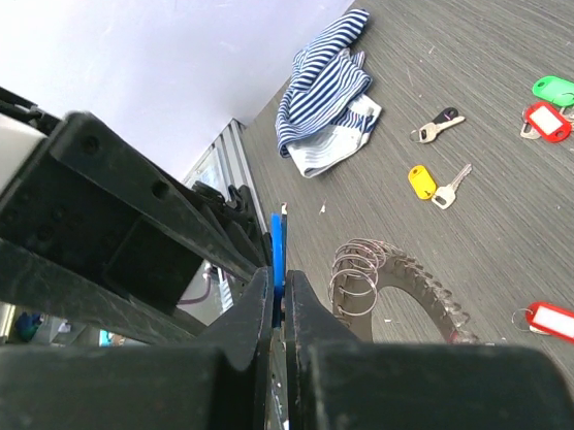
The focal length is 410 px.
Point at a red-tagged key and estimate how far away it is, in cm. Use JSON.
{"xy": [550, 319], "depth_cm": 31.1}
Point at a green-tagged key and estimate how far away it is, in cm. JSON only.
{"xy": [564, 94], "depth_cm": 36.5}
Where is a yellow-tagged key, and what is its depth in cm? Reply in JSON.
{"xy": [423, 185], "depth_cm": 44.3}
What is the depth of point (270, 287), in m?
0.126
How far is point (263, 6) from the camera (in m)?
0.718
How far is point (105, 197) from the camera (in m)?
0.177
